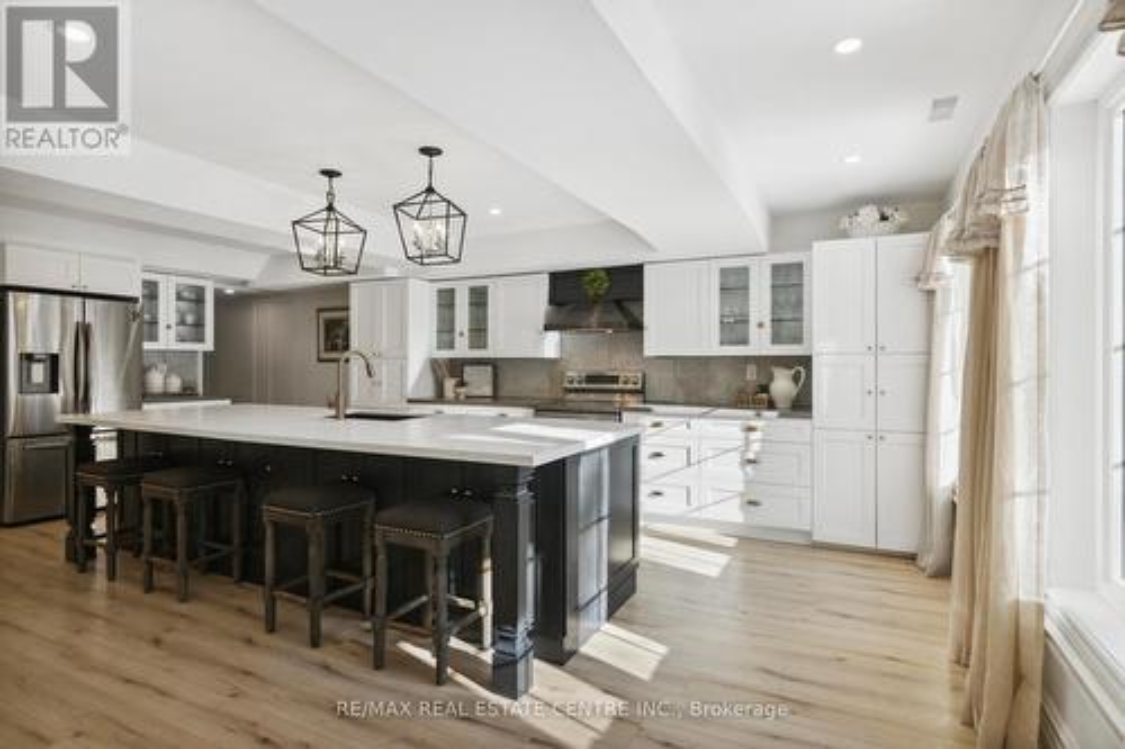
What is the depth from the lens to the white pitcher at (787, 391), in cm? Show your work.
Edge pixels: (786, 367), (786, 410)
Physical span across the view ≈ 34.6 cm
Span in the image = 410 - 367 = 43 px
Focal length ≈ 590 px
Depth = focal length · physical span / span in the image = 590 · 34.6 / 43 = 474.7 cm
